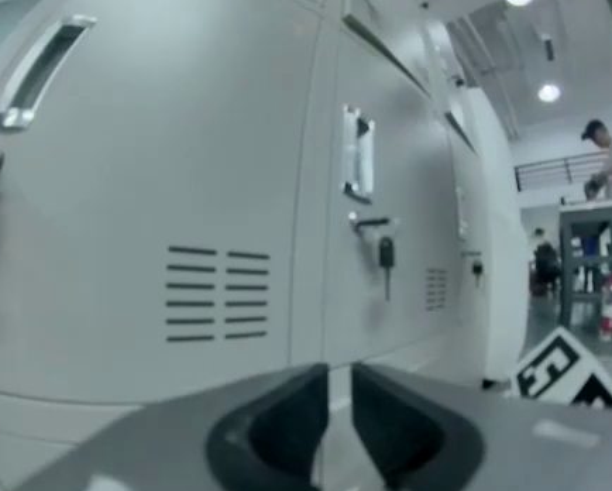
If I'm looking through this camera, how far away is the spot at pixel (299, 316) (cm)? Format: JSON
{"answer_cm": 16.2}
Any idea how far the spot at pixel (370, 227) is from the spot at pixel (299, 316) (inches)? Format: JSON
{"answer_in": 4.4}
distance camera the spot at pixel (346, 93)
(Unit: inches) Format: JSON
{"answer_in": 8.6}
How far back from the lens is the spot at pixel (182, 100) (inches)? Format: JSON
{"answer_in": 5.2}
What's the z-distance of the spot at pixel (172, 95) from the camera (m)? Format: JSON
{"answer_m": 0.128}
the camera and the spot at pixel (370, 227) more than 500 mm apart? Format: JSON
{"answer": false}
